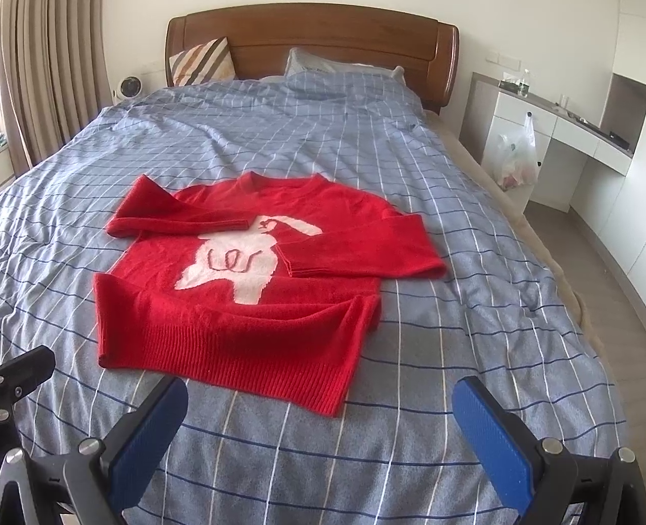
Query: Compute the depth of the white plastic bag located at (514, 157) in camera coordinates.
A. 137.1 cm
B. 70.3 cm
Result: A
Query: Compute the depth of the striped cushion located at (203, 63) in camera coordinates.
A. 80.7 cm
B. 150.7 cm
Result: B
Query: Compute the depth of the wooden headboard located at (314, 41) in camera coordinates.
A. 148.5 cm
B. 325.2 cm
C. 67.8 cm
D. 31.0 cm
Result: A
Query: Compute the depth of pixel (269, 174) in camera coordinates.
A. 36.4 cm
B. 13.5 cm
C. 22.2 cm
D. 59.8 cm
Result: D
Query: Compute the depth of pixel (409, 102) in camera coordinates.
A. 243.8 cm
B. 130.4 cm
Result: B
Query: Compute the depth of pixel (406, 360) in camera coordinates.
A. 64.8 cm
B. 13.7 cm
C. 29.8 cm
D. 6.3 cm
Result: C
